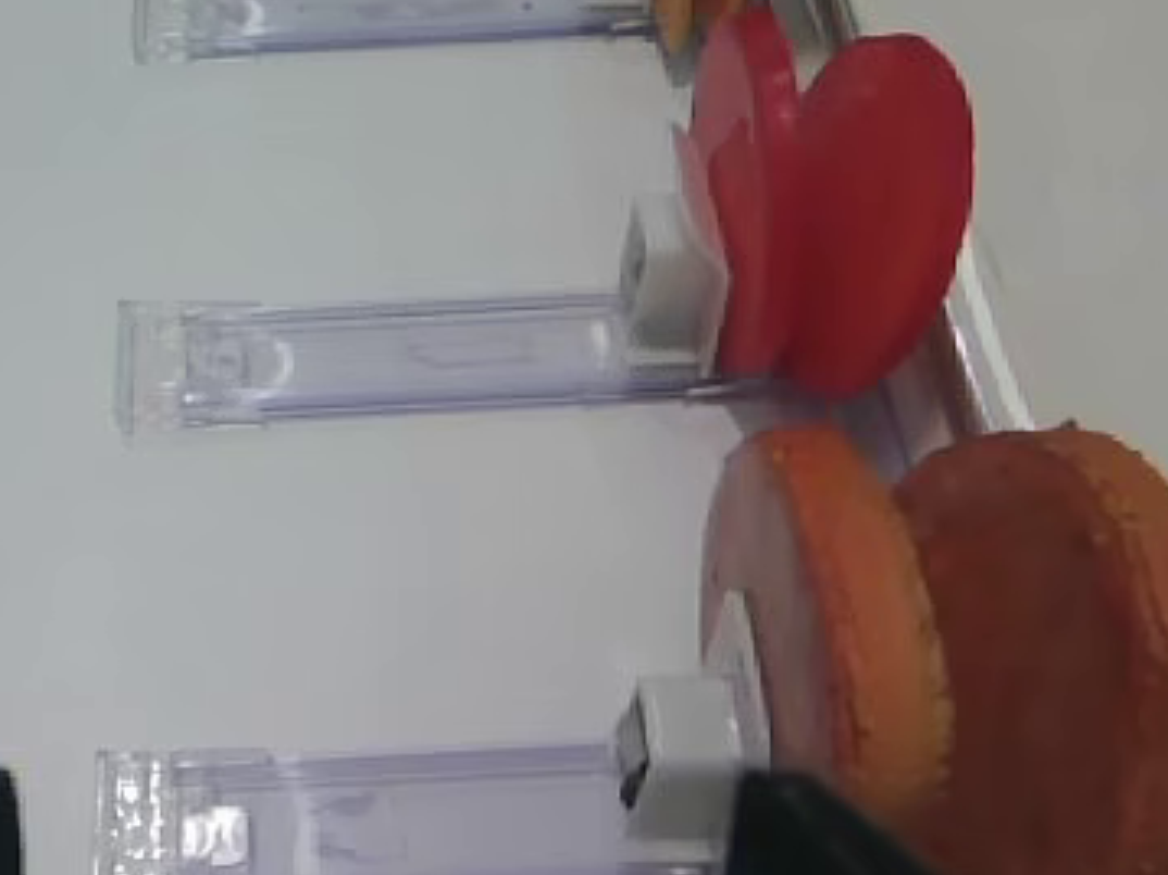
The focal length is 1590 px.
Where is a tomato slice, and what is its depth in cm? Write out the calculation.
Location: (889, 112)
Opposite edges: (871, 383), (893, 38)
Apparent size = √((893 - 871)² + (383 - 38)²) = 346 px
Real size ≈ 7.9 cm
Depth = focal length × real size / apparent size = 1590 × 7.9 / 346 = 36.3 cm
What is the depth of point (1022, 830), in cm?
27.5
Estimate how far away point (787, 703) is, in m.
0.27
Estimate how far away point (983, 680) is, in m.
0.29
